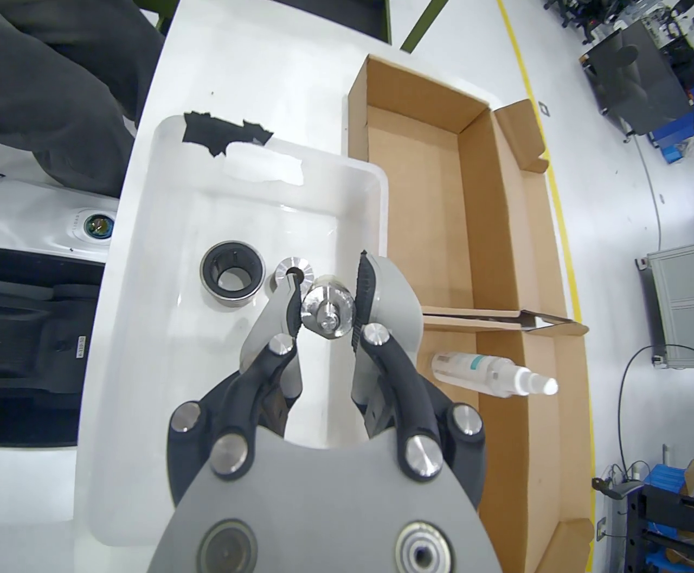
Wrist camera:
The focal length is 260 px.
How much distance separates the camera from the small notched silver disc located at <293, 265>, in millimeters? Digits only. 253
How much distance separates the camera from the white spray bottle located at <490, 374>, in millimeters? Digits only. 255
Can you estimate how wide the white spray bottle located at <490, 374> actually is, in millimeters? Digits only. 40
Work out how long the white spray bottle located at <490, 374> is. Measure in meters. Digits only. 0.136
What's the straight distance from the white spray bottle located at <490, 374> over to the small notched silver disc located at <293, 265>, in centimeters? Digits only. 22.7
